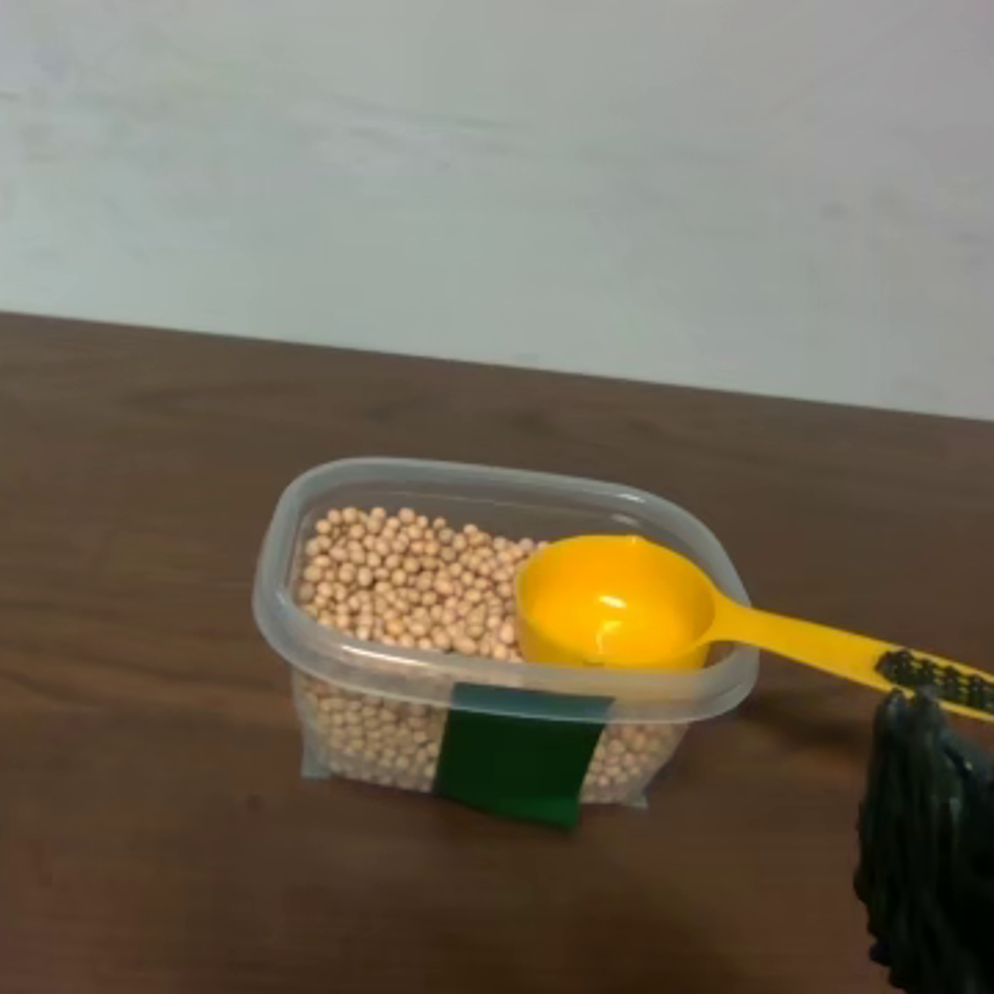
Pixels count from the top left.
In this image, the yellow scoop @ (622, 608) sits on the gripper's right.
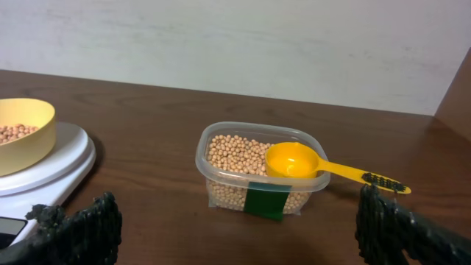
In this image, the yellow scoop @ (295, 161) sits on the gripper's right.
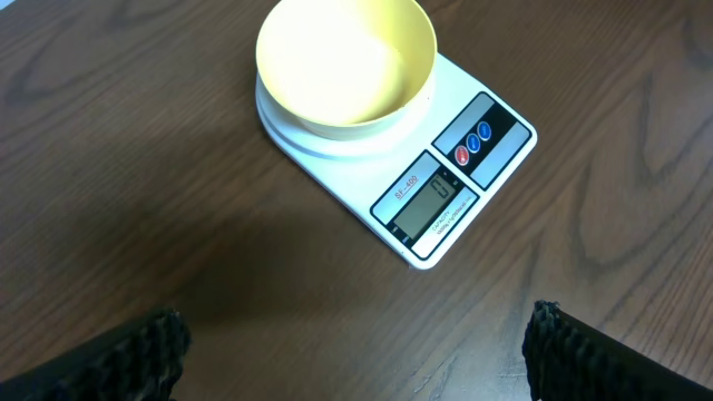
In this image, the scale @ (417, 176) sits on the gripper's right.
